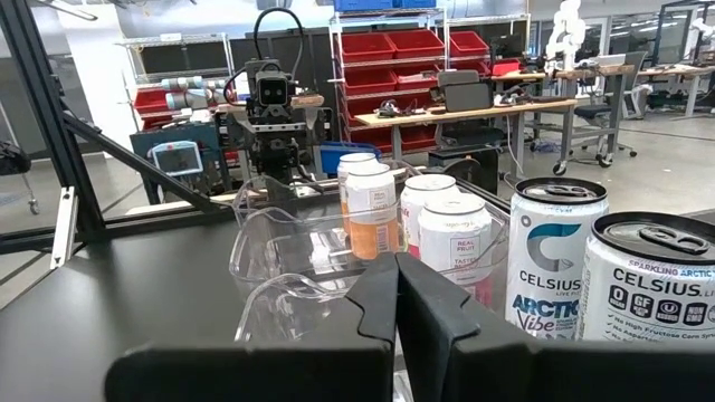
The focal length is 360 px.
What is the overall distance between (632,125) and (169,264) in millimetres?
6328

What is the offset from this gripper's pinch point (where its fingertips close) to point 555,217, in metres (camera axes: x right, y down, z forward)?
(0.107, -0.011, 0.105)

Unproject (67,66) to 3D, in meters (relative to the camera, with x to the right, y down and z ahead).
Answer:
(-3.186, -1.517, 3.930)

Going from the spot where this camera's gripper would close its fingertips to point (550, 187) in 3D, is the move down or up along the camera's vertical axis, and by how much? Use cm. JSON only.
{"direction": "up", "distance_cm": 3.0}

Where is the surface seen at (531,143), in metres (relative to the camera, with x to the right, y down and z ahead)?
(1.927, -0.680, 4.008)

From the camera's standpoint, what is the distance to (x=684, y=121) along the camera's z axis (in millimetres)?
4994

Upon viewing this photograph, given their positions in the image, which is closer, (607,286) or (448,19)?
(607,286)

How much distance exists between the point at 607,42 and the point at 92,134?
5.312 meters

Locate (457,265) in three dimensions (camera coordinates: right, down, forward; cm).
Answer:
(8.3, 5.1, 30.2)

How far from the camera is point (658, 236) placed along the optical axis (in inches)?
6.61

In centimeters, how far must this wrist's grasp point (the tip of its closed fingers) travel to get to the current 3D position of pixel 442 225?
20.3

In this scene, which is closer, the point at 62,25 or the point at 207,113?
the point at 207,113

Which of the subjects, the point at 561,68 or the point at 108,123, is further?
the point at 108,123

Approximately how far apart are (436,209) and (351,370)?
0.286 m

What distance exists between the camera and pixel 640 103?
4.324 meters

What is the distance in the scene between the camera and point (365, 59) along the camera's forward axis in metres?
3.256

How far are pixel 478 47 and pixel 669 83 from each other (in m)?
3.147

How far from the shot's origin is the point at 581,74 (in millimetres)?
3472

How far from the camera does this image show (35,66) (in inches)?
22.77

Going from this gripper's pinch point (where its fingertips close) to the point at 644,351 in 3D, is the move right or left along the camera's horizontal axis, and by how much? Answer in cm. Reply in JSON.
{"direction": "right", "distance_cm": 1.7}

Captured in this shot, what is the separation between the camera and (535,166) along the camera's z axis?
11.481 feet

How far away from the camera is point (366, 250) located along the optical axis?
0.474 m

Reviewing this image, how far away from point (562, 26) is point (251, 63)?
3.876 metres

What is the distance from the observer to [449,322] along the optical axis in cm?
6.5

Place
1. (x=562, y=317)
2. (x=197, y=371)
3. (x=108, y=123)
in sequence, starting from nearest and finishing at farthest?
1. (x=197, y=371)
2. (x=562, y=317)
3. (x=108, y=123)

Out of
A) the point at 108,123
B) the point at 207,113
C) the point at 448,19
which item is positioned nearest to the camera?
the point at 207,113

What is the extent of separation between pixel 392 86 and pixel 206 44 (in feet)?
6.434
